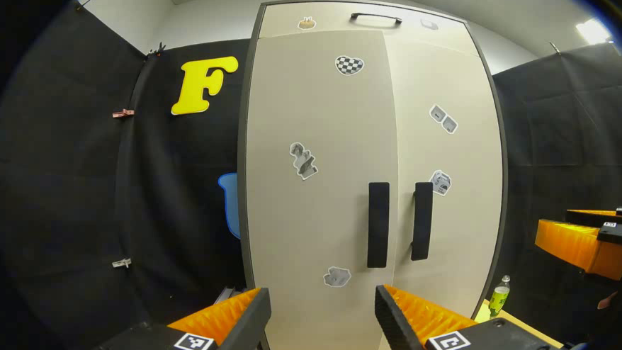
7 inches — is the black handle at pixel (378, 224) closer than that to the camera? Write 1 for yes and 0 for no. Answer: 0
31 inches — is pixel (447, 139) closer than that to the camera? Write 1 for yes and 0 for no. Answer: 1
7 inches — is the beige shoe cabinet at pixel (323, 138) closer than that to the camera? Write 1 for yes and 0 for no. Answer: 0
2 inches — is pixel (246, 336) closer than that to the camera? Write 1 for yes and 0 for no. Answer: 0
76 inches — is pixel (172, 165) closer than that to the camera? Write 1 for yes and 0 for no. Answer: 1
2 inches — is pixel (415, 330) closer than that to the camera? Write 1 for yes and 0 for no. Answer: 0
